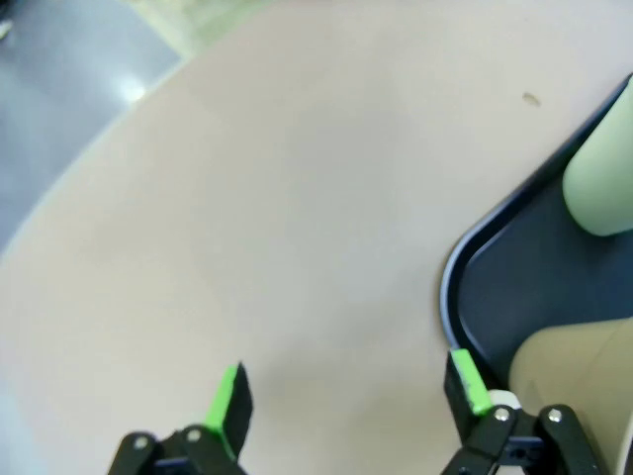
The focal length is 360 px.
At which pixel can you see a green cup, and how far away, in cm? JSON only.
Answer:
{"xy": [603, 187], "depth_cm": 16.7}

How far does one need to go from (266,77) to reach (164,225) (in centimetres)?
15.3

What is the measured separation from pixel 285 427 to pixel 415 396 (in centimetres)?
9.4

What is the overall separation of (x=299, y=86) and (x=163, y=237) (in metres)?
0.168

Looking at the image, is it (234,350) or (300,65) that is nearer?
(234,350)

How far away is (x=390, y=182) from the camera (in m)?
0.252

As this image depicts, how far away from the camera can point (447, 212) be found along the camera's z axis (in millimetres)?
240

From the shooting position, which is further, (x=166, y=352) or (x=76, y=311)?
(x=76, y=311)

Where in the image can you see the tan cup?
[579,365]

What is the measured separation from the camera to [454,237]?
0.775 feet

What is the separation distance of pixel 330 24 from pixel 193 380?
32.6 cm

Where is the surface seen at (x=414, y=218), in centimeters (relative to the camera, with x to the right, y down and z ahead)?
(6.9, -1.8, 24.4)

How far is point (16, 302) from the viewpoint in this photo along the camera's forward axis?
316 mm

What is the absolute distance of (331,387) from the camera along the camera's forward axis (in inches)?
9.28

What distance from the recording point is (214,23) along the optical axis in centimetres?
43.5

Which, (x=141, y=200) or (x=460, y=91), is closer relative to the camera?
(x=460, y=91)

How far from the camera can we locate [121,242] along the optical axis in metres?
0.291

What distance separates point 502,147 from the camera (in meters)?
0.238

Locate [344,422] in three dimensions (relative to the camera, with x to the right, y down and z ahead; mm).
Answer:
(20, 123, 229)
